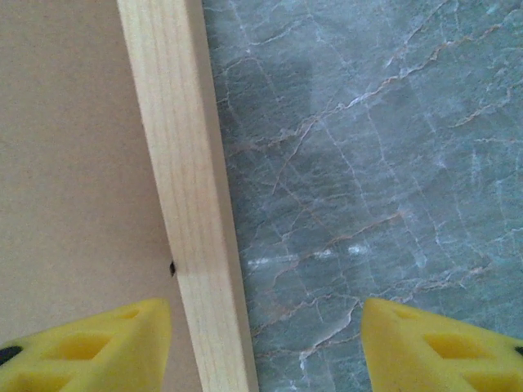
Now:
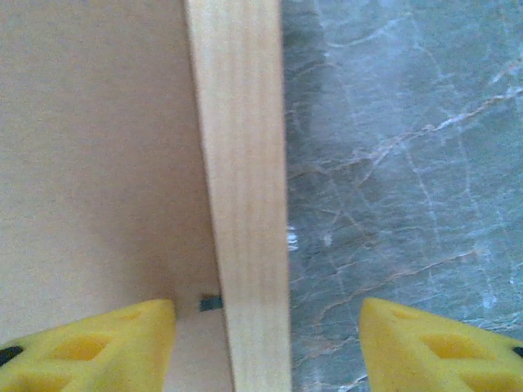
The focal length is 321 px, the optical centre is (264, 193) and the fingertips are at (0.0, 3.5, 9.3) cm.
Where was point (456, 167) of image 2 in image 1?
[369, 138]
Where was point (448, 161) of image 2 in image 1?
[362, 134]
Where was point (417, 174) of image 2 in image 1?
[337, 146]
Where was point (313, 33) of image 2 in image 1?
[236, 35]
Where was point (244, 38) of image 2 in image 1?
[164, 35]
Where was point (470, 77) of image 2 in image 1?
[367, 62]
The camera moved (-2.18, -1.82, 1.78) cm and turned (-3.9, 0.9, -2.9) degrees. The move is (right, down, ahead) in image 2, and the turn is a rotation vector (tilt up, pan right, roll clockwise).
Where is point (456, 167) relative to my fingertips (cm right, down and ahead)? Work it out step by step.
Match in image 1: (369, 138)
Lens distortion: small
Corrected for the turn = (369, 138) rotated by (3.9, -0.9, 2.9) degrees = (368, 121)
Parallax in x = 368 - 456 = -88 px
Pixels from centre = 368 - 264 = 104 px
Depth = (focal length * move right - pixels from centre * move ahead) / parallax = (321 * (-2.18) - 104 * 1.78) / (-88) = (-699.78 - 185.12) / (-88) = -884.9 / (-88) = 10.1 cm
Right of the camera = (x - centre x) * depth / focal length = (456 - 264) * 10.1 / 321 = 6.0 cm
Down from the camera = (y - centre y) * depth / focal length = (167 - 193) * 10.1 / 321 = -0.8 cm
Offset = (right, down, depth) - fingertips = (6.0, -0.8, 10.1) - (0.0, 3.5, 9.3) = (6.0, -4.3, 0.8) cm
Would closing now pinch that exact spot? no
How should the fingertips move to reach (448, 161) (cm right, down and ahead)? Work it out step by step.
Match in image 1: (362, 134)
Lens distortion: small
Corrected for the turn = (362, 134) rotated by (3.9, -0.9, 2.9) degrees = (361, 116)
Parallax in x = 361 - 448 = -87 px
Pixels from centre = 361 - 264 = 97 px
Depth = (focal length * move right - pixels from centre * move ahead) / parallax = (321 * (-2.18) - 97 * 1.78) / (-87) = (-699.78 - 172.66) / (-87) = -872.44 / (-87) = 10.0 cm
Right of the camera = (x - centre x) * depth / focal length = (448 - 264) * 10.0 / 321 = 5.7 cm
Down from the camera = (y - centre y) * depth / focal length = (161 - 193) * 10.0 / 321 = -1.0 cm
Offset = (right, down, depth) - fingertips = (5.7, -1.0, 10.0) - (0.0, 3.5, 9.3) = (5.7, -4.5, 0.7) cm
Would closing now pinch that exact spot? no
